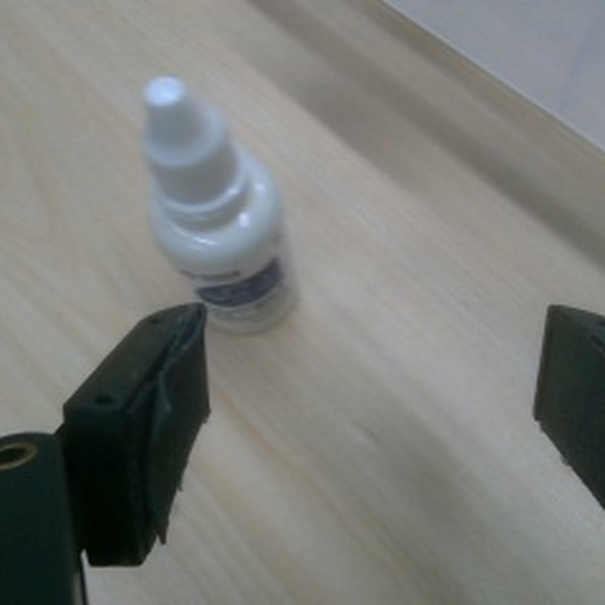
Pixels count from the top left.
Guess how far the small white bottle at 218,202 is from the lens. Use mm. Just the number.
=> 112
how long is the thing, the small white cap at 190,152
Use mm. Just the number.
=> 24
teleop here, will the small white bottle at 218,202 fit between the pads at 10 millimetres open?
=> no
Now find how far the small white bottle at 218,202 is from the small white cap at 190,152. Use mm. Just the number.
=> 13
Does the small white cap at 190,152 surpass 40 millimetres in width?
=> no
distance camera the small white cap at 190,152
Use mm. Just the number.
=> 102
